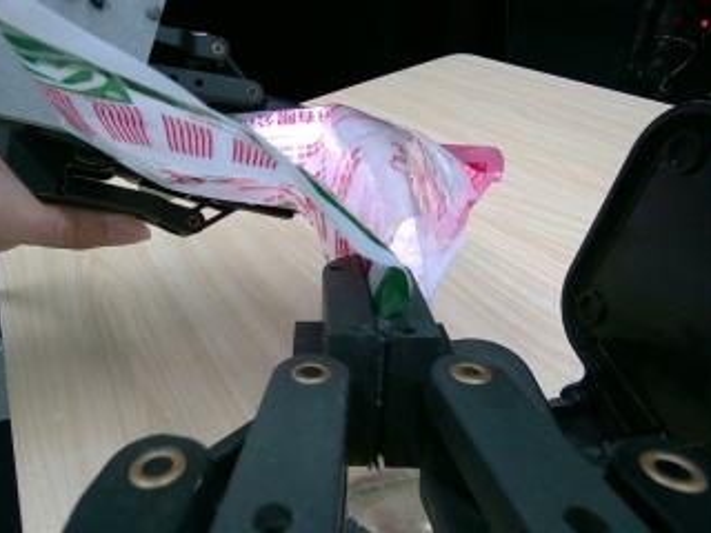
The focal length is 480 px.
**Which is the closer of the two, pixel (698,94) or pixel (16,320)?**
Pixel (16,320).

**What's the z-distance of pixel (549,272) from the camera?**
12.3 inches.

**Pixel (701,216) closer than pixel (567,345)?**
Yes.

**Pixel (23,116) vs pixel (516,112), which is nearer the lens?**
Pixel (23,116).

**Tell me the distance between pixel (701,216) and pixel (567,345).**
6.6 inches.

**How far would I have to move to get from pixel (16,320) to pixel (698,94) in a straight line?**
80.7 inches.

